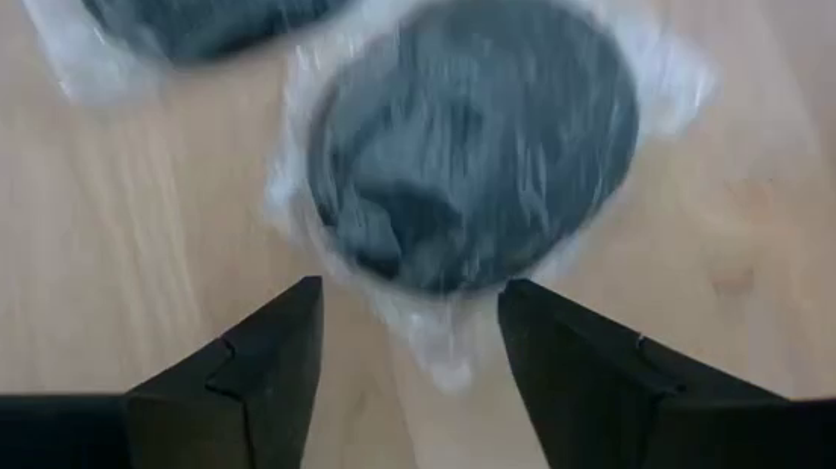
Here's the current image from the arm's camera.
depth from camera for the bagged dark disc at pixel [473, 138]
approximately 13.7 cm
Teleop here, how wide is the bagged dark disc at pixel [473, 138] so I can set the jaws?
approximately 10.4 cm
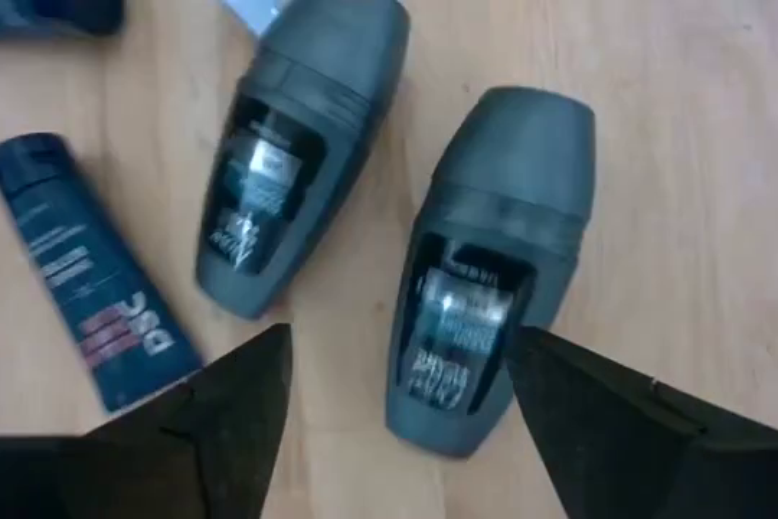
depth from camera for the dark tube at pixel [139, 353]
approximately 17.0 cm
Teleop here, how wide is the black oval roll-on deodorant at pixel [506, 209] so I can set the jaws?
approximately 4.3 cm
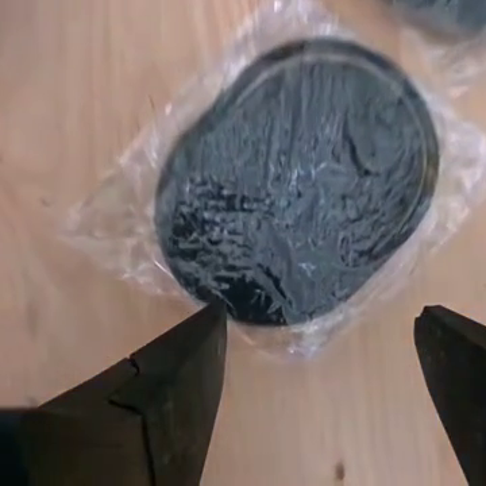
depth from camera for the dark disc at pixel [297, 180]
approximately 14.0 cm
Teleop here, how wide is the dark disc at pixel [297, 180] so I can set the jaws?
approximately 9.9 cm
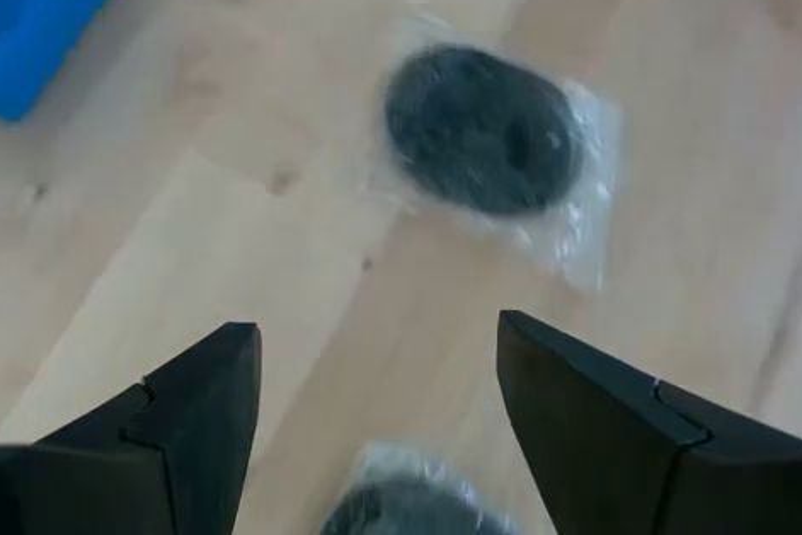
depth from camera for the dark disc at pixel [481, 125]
approximately 25.7 cm
